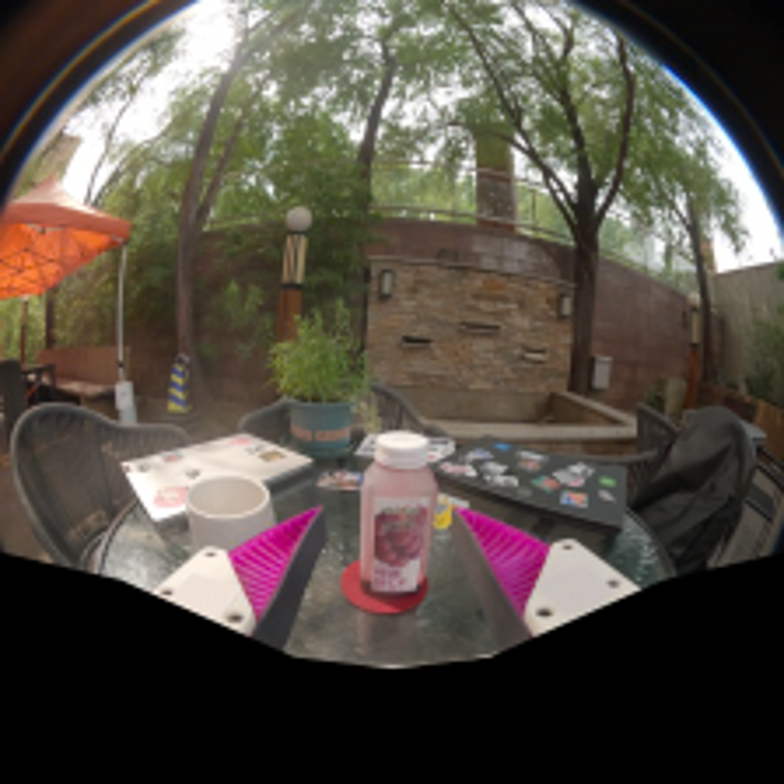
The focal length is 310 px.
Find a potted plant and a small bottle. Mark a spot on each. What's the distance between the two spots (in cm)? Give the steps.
Potted plant: at (323, 372), depth ≈ 57.6 cm
Small bottle: at (397, 491), depth ≈ 22.4 cm
Difference in the image plane ≈ 17.6 cm
Depth difference = 57.6 − 22.4 = 35.2 cm
Straight-line distance = √(difference in the image plane² + depth difference²) = √(17.6² + 35.2²) = 39.4 cm
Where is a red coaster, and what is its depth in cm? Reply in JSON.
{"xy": [348, 582], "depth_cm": 26.2}
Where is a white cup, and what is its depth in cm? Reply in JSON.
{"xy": [239, 502], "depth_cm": 27.8}
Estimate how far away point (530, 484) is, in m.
0.445
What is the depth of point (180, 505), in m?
0.310
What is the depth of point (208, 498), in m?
0.254
